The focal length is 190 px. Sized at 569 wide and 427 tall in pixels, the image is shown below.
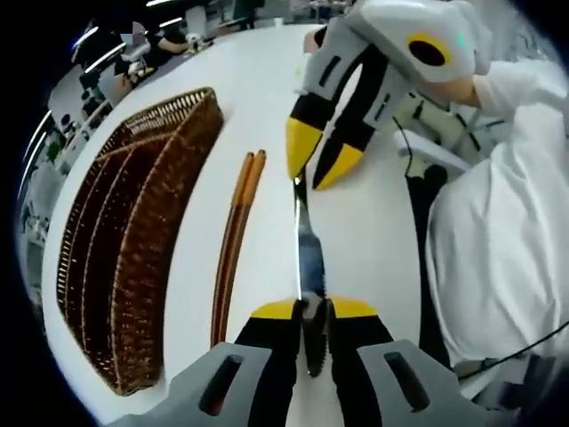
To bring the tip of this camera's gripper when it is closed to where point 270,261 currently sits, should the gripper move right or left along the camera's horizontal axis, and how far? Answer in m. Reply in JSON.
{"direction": "left", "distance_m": 0.022}

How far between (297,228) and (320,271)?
0.037 m

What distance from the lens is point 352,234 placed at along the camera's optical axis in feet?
0.464

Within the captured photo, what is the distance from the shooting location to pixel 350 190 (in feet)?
0.519

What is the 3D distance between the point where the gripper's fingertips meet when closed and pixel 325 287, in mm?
18

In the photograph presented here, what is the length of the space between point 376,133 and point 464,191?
0.494 feet

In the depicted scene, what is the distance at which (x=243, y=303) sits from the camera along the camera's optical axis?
0.119 metres

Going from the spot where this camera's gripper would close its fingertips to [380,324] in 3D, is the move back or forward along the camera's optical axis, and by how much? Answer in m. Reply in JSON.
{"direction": "back", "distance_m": 0.051}

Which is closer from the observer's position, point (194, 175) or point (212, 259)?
point (212, 259)

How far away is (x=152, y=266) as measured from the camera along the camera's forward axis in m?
0.114

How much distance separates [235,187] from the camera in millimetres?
161

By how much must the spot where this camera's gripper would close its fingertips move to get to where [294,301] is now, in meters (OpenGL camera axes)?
(-0.003, 0.003, 0.022)

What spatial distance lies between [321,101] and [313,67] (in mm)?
25

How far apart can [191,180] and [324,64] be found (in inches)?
6.27

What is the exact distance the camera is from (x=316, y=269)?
5.09 inches

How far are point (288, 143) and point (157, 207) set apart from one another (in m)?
0.119

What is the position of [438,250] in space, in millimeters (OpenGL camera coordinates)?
(184, -42, -208)

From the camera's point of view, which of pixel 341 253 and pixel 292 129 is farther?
pixel 341 253

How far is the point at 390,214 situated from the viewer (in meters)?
0.149

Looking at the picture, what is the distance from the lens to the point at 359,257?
13.3cm

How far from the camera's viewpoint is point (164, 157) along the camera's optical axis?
123 millimetres

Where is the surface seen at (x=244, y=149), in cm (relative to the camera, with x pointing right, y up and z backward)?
(-6.3, 7.5, -18.3)

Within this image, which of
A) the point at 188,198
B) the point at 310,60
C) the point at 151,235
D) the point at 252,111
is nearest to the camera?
the point at 310,60

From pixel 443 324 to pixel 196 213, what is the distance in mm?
321

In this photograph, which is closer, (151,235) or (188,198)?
(151,235)

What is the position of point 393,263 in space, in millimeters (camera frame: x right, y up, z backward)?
(68, -34, -131)

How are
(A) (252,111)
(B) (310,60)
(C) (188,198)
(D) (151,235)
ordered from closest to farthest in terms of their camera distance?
(B) (310,60) → (D) (151,235) → (C) (188,198) → (A) (252,111)
